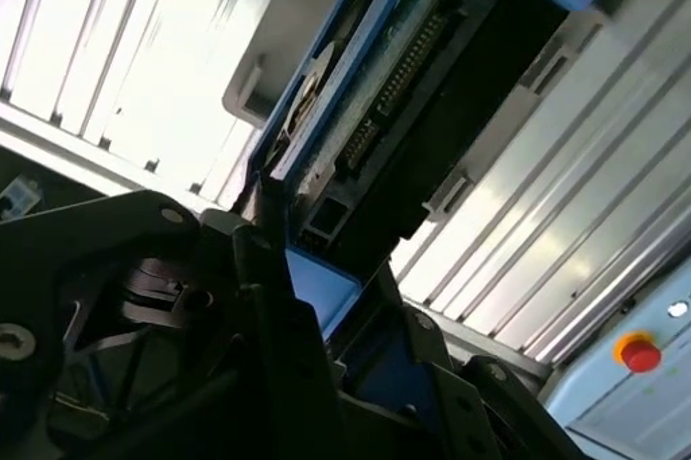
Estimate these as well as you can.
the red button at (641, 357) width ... 31 millimeters.
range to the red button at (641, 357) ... 467 millimeters.
